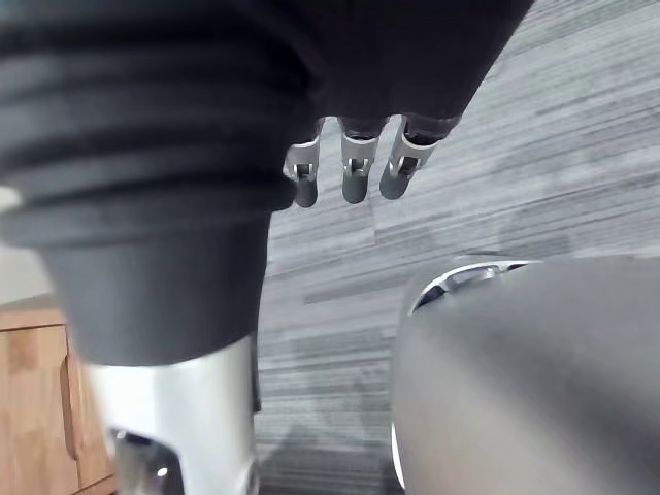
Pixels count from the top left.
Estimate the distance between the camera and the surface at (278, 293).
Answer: roughly 71.8 cm
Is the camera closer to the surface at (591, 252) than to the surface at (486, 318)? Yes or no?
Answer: no
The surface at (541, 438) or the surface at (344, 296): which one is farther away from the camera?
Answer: the surface at (344, 296)
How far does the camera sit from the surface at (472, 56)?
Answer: roughly 7.6 cm
